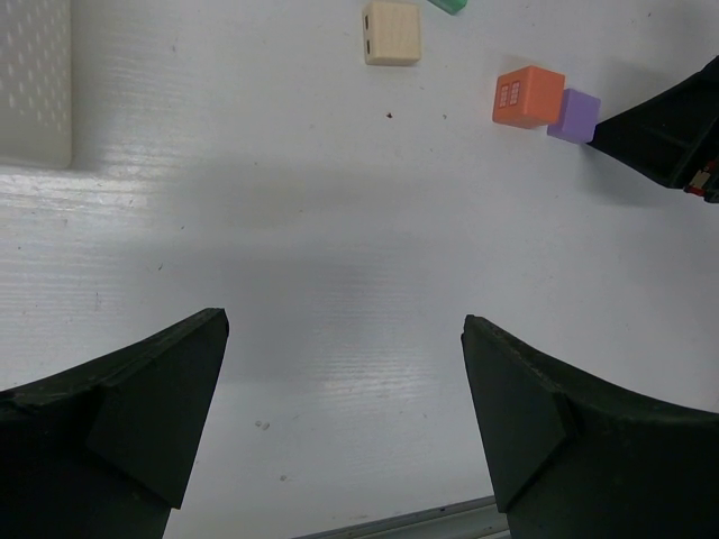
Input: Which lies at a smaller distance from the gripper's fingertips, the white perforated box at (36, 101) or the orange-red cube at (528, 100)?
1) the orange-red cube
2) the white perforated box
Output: 2
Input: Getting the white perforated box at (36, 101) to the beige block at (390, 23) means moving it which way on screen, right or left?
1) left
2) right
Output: 2
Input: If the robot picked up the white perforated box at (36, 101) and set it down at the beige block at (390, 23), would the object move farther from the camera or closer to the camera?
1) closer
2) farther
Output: 2
